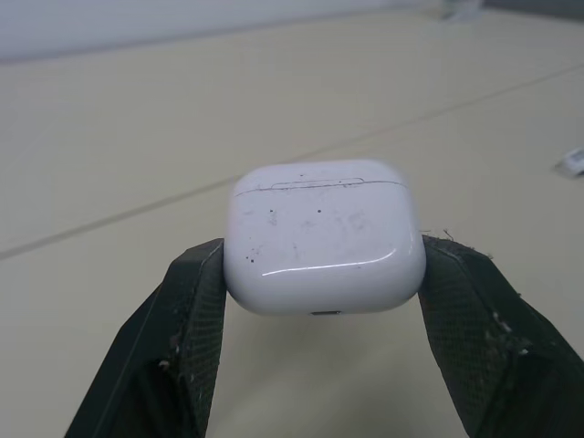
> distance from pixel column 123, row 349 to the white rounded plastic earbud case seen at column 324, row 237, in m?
0.047 m
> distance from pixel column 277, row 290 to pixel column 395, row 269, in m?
0.027 m
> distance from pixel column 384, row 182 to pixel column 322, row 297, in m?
0.036 m
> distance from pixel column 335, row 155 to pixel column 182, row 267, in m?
0.202 m
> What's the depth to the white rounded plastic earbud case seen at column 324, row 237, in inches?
3.4 in
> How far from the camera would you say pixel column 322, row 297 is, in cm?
8.1 cm
